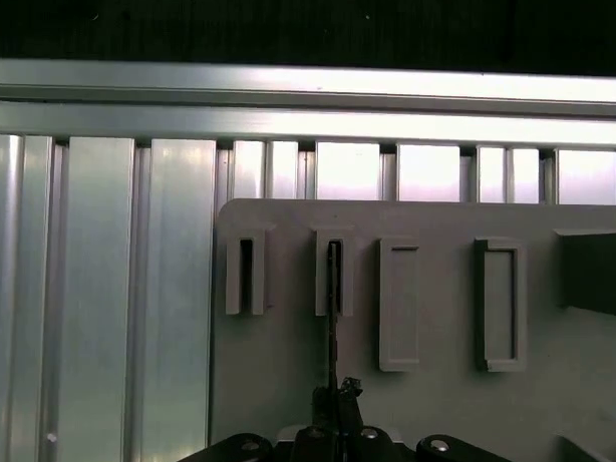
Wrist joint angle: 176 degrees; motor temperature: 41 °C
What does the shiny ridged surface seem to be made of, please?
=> It seems to be made of metal, possibly aluminium.
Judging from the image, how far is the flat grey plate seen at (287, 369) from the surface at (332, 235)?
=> 6.7 cm
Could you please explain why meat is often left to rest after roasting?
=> Resting lets the juices settle back through the meat, so it stays moister when carved.
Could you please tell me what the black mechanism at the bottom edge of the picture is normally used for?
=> Gripping and holding objects
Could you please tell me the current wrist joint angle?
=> The wrist joint angle is 176 degrees.
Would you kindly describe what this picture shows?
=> A dark gripper reaches over a grey plate with several raised rectangular slots and frames, which rests on a shiny ridged surface.
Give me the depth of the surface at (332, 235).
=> 16.7 cm
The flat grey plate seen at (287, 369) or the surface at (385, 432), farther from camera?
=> the flat grey plate seen at (287, 369)
